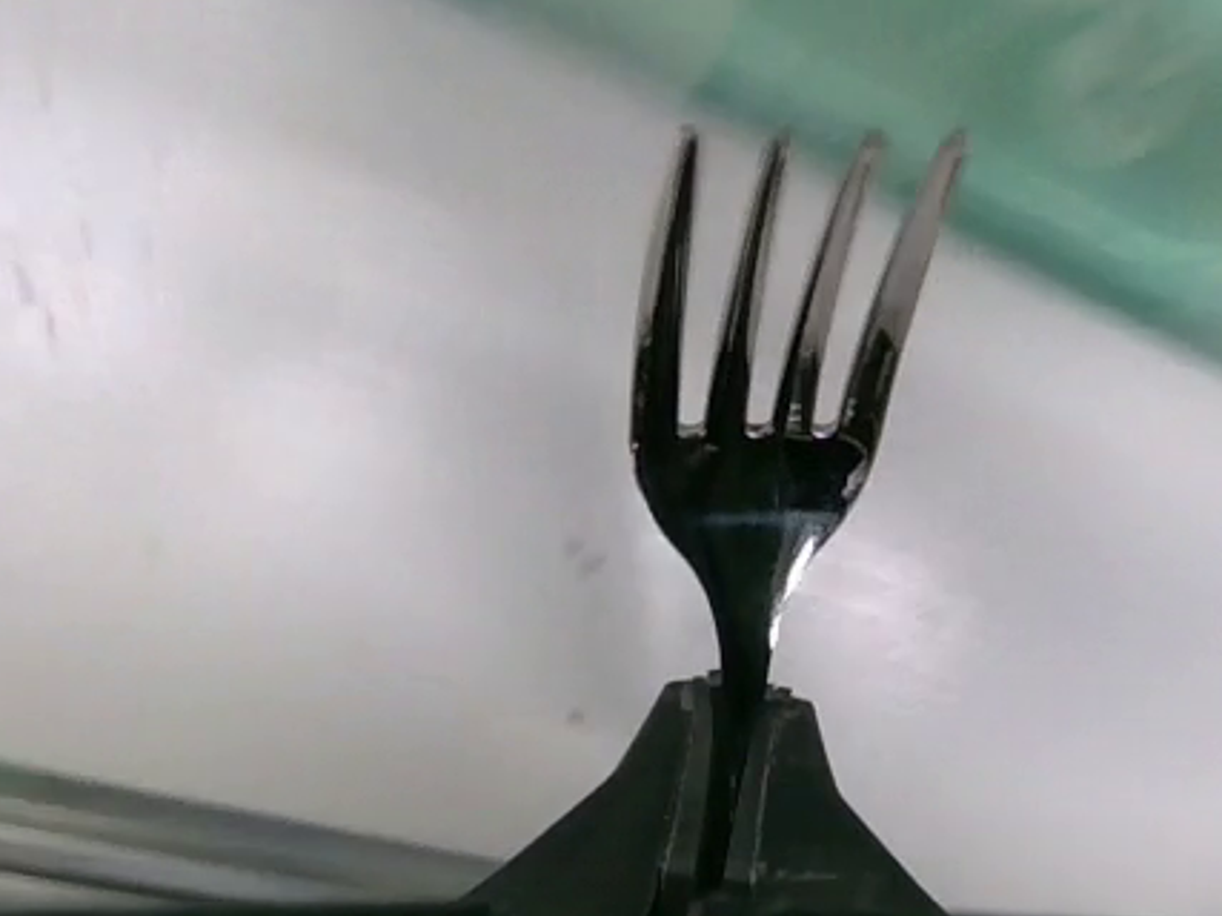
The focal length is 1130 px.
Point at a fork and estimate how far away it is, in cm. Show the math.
Position in the image: (751, 493)
Edges: (632, 450), (846, 513)
Apparent size = √((846 − 632)² + (513 − 450)²) = 223 px
Physical size ≈ 2.6 cm
Depth = focal length × physical size ÷ apparent size = 1130 × 2.6 ÷ 223 = 13.2 cm
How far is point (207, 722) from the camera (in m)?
0.227
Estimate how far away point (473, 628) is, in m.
0.229
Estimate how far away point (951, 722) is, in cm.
27.4
